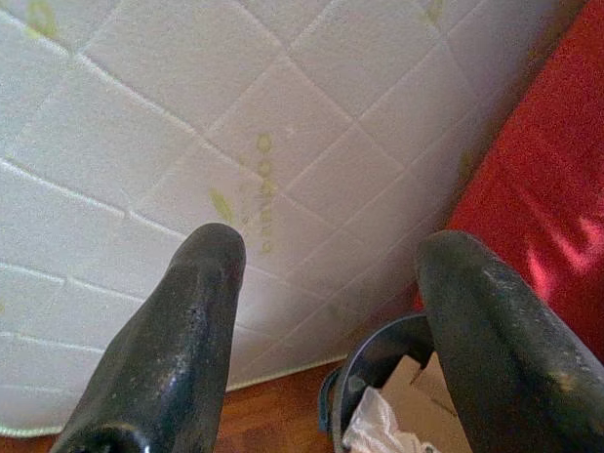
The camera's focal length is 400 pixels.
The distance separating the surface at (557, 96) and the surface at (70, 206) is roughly 437 mm.
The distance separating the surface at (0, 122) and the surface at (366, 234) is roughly 375 mm.
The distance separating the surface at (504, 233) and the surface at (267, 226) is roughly 252 mm.
